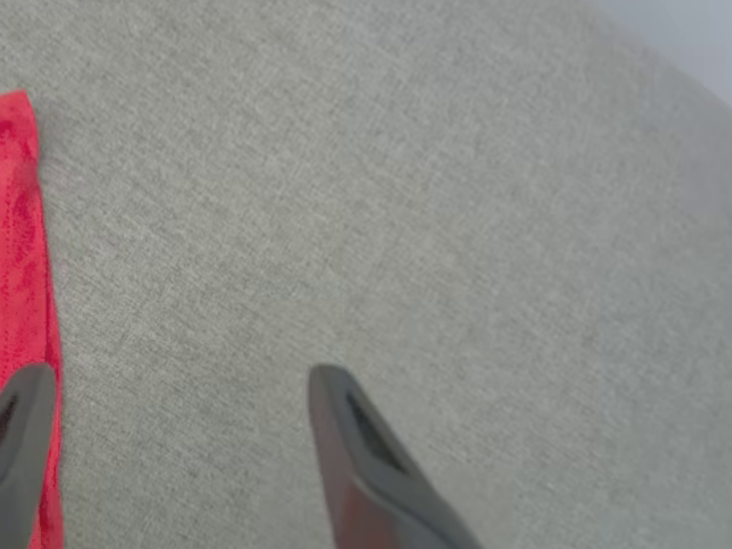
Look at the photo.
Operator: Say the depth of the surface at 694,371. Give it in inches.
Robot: about 12.6 in
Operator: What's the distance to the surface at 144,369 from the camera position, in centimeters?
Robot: about 20.9 cm
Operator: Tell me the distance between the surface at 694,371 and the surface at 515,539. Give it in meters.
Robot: about 0.114 m
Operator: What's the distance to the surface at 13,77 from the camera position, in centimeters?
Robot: about 20.8 cm
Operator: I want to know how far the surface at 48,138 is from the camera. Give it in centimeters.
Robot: about 20.9 cm
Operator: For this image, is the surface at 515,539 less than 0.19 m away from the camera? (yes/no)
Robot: no
